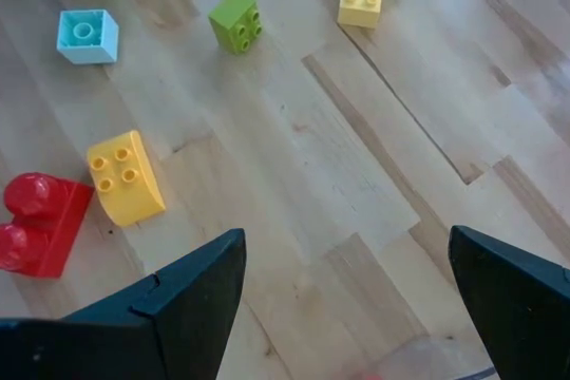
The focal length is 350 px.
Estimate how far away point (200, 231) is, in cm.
23.9
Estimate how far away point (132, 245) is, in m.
0.235
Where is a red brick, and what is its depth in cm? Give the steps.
Pixel: (35, 224)
Edge pixels: (19, 272), (52, 175)
Apparent size = sqrt((52 - 19)^2 + (272 - 175)^2) = 102 px
Actual size: about 6.1 cm
Distance = focal length * actual size / apparent size = 350 * 6.1 / 102 = 20.9 cm
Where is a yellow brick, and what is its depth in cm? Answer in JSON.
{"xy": [125, 177], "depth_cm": 22.5}
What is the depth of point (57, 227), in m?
0.217
